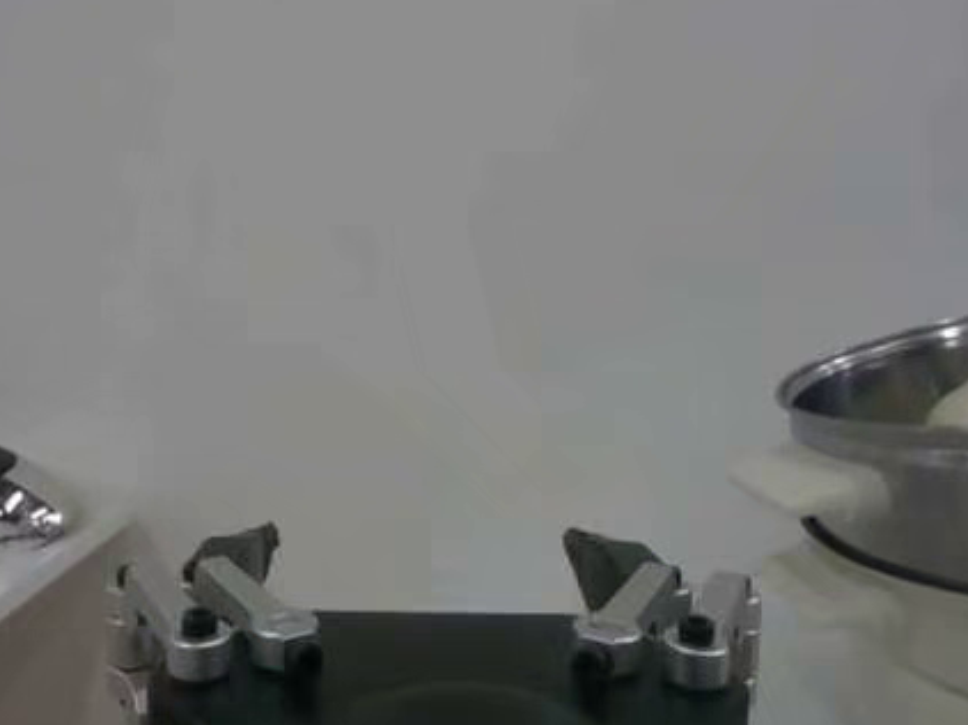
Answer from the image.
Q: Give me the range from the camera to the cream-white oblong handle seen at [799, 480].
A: 37.1 cm
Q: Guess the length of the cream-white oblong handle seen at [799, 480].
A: 7.6 cm
